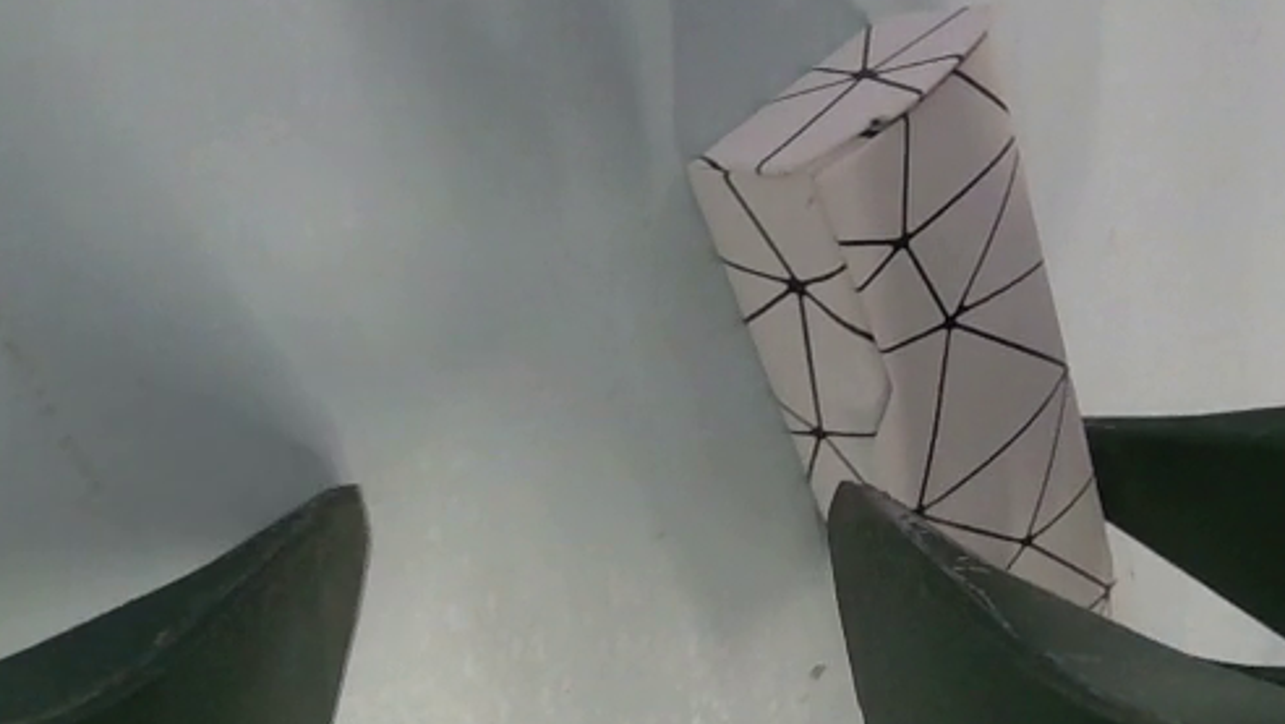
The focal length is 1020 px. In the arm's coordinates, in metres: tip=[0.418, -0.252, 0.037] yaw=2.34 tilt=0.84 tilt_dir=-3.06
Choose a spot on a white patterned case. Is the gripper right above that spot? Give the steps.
White patterned case: pixel (868, 213)
Where the gripper would land: (509, 441)
Gap right in the image ~ 0.052 m
Gap up in the image ~ 0.036 m
Image right, in the arm's axes = (cos(yaw), sin(yaw)) = (cos(2.34), sin(2.34)) = (-0.696, 0.718)
Image up, in the arm's axes = (-sin(yaw), cos(yaw)) = (-0.718, -0.696)
Move = gap right * image right + gap up * image up = 0.052 * (-0.696, 0.718) + 0.036 * (-0.718, -0.696) = (-0.062, 0.012) m
New position = tip + move = (0.418, -0.252) + (-0.062, 0.012) = (0.356, -0.240) m
Length of the move = sqrt((-0.062)**2 + 0.012**2) = 0.063 m
Lined up (within 0.02 m)? 0.063 >= 0.02, so no
